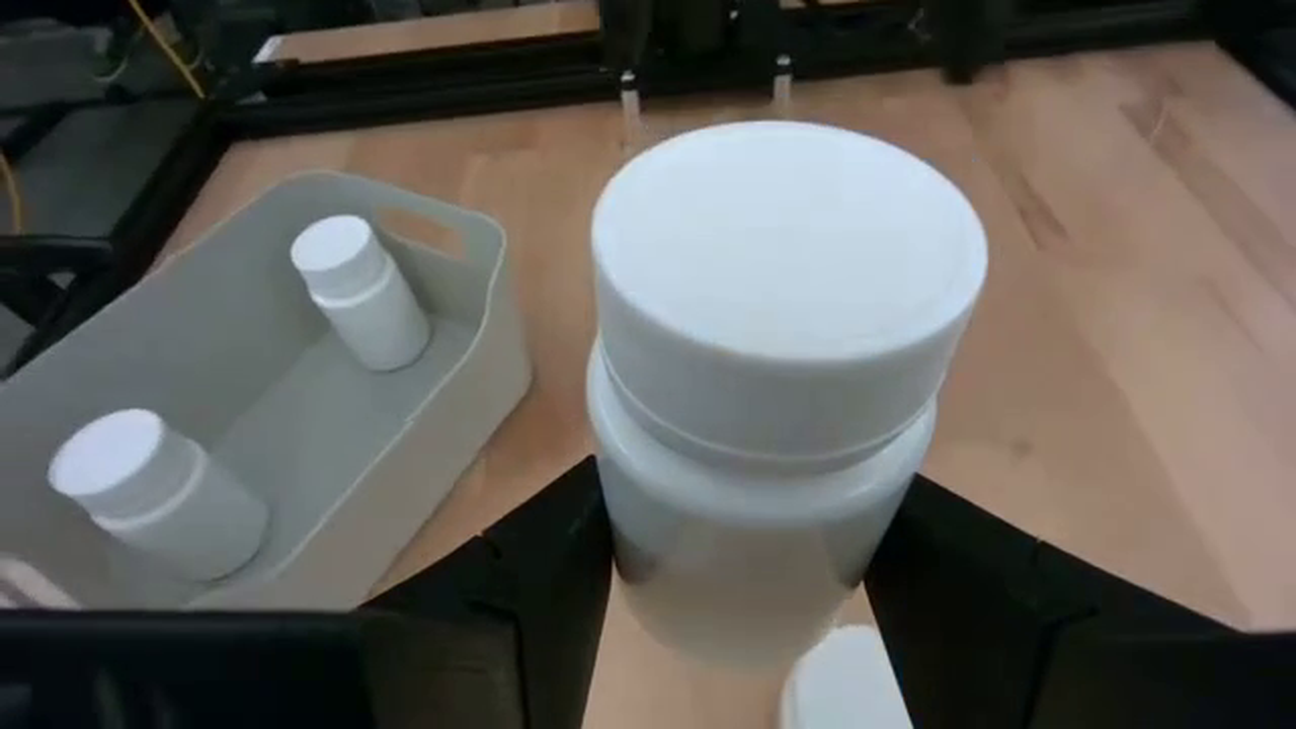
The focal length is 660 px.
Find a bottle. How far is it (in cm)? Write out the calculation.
Position in the image: (357, 286)
Endpoints: (316, 224), (406, 363)
Size in pixels = sqrt((406 - 316)**2 + (363 - 224)**2) = 166 px
Real size ~ 7.6 cm
Distance from the camera = focal length * real size / size in pixels = 660 * 7.6 / 166 = 30.2 cm
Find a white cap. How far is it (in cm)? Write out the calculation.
Position in the image: (790, 241)
Endpoints: (598, 294), (977, 294)
Size in pixels = 977 - 598 = 379 px
Real size ~ 3.2 cm
Distance from the camera = focal length * real size / size in pixels = 660 * 3.2 / 379 = 5.6 cm
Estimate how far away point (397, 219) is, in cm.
30.7
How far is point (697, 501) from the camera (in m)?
0.066
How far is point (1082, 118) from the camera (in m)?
0.406
